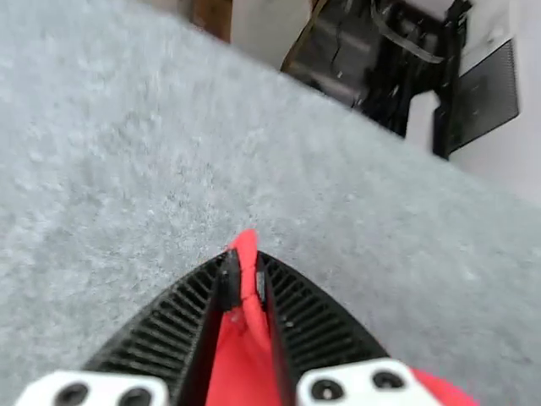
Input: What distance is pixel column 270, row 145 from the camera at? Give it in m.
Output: 0.329
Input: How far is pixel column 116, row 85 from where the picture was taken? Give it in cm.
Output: 31.0
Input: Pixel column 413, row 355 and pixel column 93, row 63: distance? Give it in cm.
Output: 34.4
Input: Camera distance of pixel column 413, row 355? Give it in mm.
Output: 301
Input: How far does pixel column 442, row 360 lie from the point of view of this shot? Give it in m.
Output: 0.306
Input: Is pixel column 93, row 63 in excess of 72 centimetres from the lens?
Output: No.
